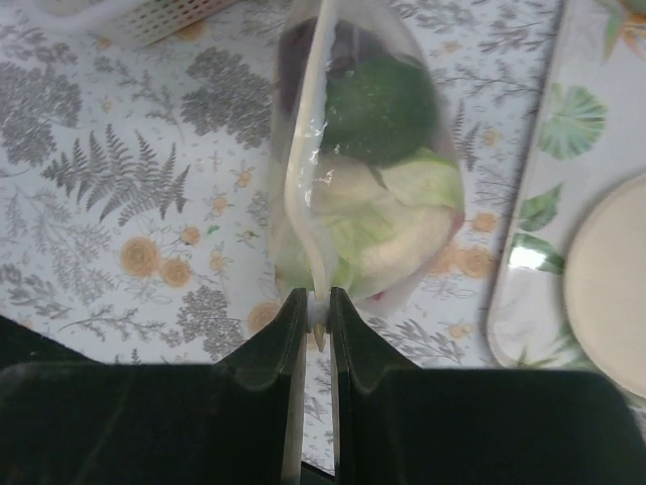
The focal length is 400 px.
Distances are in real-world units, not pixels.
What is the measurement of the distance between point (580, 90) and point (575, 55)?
1.33 inches

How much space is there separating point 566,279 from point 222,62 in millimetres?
389

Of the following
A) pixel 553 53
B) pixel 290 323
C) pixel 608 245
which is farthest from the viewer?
pixel 553 53

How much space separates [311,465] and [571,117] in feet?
1.350

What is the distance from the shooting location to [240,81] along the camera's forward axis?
395 mm

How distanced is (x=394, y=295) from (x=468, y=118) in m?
0.184

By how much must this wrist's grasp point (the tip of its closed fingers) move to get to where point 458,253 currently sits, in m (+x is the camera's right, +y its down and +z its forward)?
(0.130, -0.013, 0.227)

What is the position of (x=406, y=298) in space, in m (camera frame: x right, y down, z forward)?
(0.079, 0.049, 0.379)

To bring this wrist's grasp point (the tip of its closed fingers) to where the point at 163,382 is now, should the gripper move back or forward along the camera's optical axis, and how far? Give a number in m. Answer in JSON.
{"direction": "back", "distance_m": 0.115}

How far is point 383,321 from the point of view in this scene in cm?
38.0

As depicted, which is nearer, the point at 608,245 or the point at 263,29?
the point at 608,245

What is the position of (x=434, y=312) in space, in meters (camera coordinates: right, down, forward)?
(0.106, 0.062, 0.377)

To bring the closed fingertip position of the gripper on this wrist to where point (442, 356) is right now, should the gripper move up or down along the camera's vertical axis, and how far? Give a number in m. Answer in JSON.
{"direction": "down", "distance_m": 0.084}

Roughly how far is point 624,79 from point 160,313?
49.4cm

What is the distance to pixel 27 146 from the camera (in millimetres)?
409

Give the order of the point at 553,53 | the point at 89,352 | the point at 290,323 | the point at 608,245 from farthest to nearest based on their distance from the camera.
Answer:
the point at 89,352
the point at 553,53
the point at 608,245
the point at 290,323

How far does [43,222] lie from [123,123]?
0.132m

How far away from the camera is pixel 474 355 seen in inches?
14.68

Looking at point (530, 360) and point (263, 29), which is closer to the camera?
point (530, 360)

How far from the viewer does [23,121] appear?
41.0 cm

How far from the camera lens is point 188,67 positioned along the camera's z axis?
0.399 m

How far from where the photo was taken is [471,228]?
37.6 centimetres

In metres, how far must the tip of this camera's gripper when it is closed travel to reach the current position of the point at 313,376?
0.257

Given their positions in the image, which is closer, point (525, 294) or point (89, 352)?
point (525, 294)

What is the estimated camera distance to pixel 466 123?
0.379m

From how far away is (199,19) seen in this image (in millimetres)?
392

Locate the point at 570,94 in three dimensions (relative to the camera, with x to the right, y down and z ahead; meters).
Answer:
(0.231, -0.142, 0.366)
